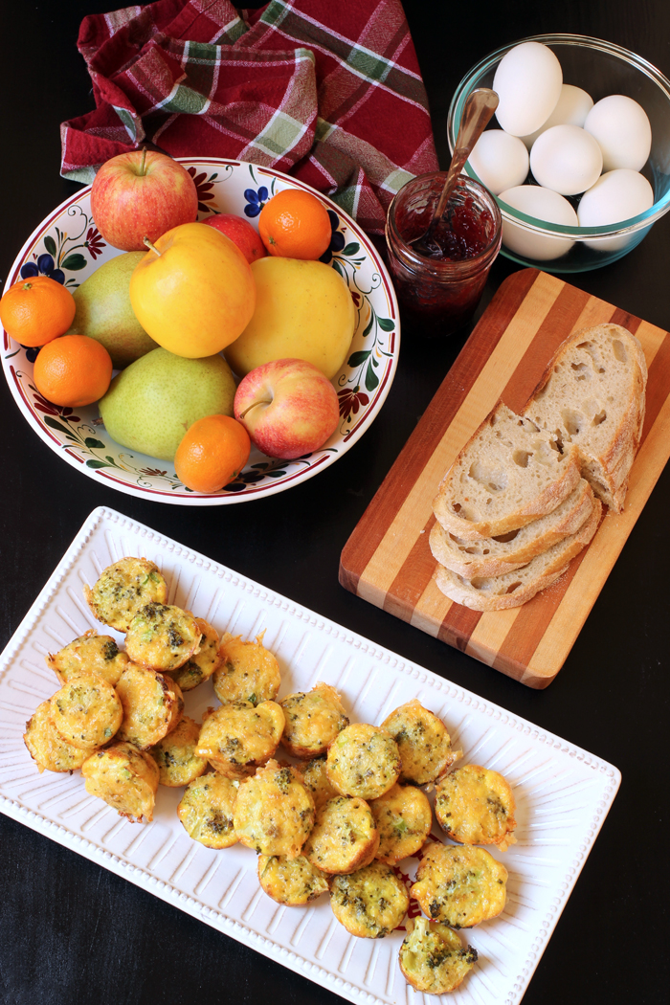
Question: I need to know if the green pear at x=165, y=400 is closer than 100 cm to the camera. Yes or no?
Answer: Yes

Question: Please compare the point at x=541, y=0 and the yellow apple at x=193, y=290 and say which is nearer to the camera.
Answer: yellow apple at x=193, y=290

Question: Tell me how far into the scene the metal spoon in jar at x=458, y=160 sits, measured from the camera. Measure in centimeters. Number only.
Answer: 73.2

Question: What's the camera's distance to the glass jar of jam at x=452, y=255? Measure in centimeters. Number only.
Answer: 77.8

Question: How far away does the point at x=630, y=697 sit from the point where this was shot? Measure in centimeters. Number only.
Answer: 75.3

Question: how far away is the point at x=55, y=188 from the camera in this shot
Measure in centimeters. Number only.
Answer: 83.8

